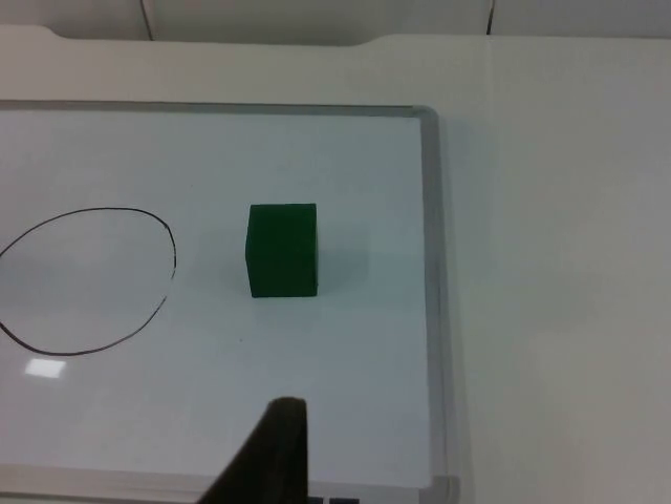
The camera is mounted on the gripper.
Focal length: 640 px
Taking 0.68 meters as the threshold, is the spot at (194, 267) beyond it from the camera? Answer: No
Taking 0.2 meters as the threshold, is the spot at (510, 383) beyond it from the camera? Answer: Yes
Taking 0.2 meters as the threshold, is the spot at (288, 369) beyond it from the camera? Answer: Yes
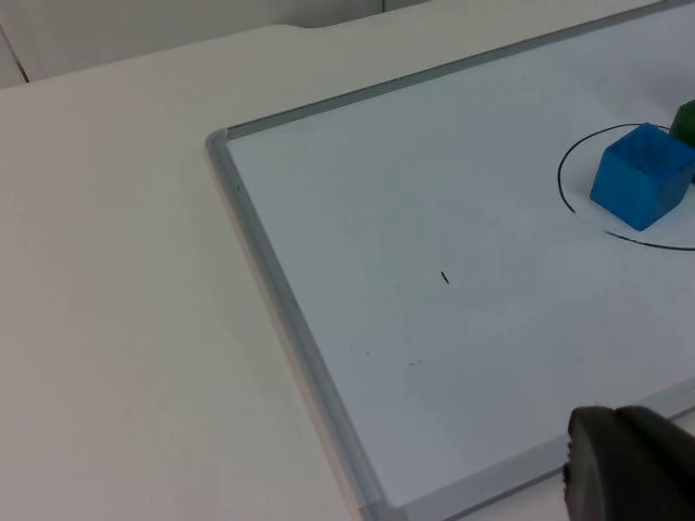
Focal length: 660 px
Taking 0.14 meters as the threshold, is the spot at (646, 499) beyond it from the camera? Answer: No
Taking 0.2 meters as the threshold, is the spot at (661, 437) beyond it from the camera? Answer: No
Taking 1 meter as the threshold, is the spot at (630, 365) beyond it from the camera? Answer: No
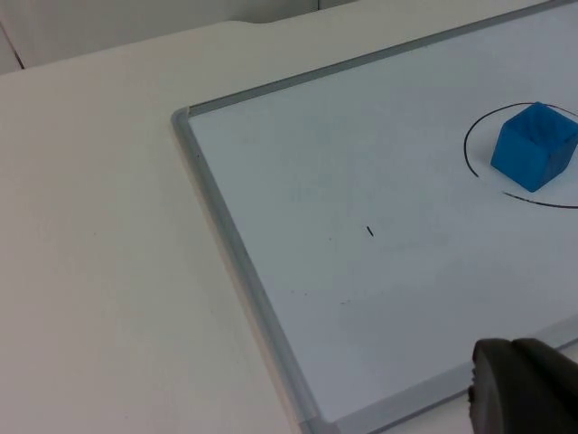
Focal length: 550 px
Taking 0.23 meters as the threshold, is the spot at (275, 183) beyond it from the camera? Answer: Yes
Taking 0.5 meters as the threshold, is the spot at (386, 99) beyond it from the camera? Answer: Yes
Taking 0.23 meters as the threshold, is the spot at (107, 257) beyond it from the camera? Answer: Yes
